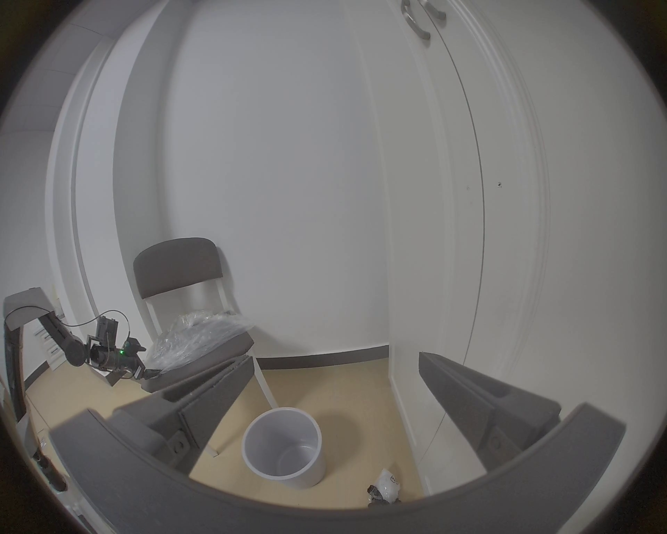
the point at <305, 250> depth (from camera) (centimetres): 77
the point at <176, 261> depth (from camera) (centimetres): 61
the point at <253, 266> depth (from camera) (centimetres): 78
